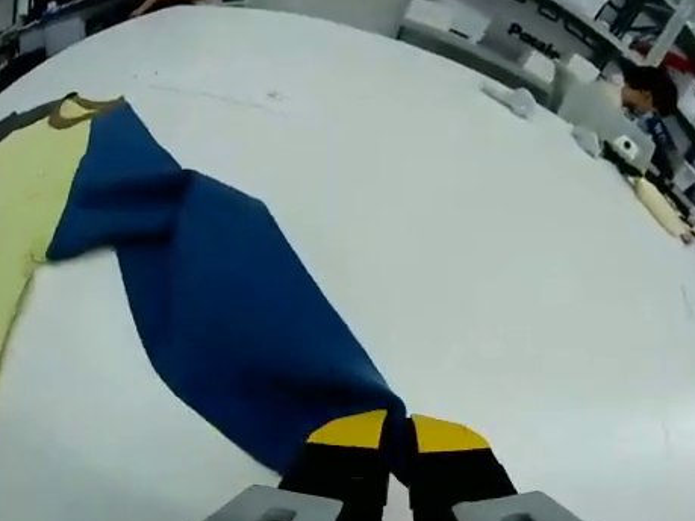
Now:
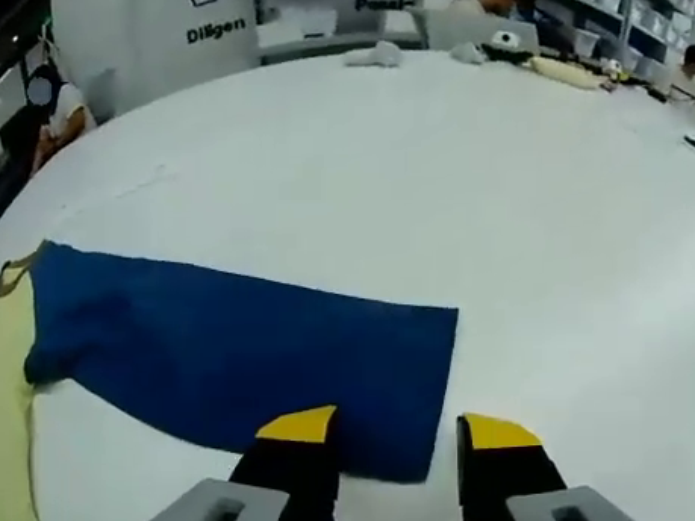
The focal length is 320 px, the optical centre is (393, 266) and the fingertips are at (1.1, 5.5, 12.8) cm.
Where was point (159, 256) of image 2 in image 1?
[229, 183]
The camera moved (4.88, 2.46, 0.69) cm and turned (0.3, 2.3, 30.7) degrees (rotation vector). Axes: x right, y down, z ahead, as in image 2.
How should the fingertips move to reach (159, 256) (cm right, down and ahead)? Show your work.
Match in image 1: (229, 183)
Lens distortion: too large to triangulate
Estimated depth ~ 19.3 cm
Right of the camera ~ -17.5 cm
Down from the camera ~ -0.7 cm
Offset = (right, down, depth) - fingertips = (-17.5, -0.7, 19.3) - (1.1, 5.5, 12.8) = (-18.6, -6.2, 6.5) cm
If I closed now, would that point be between the fingertips? no
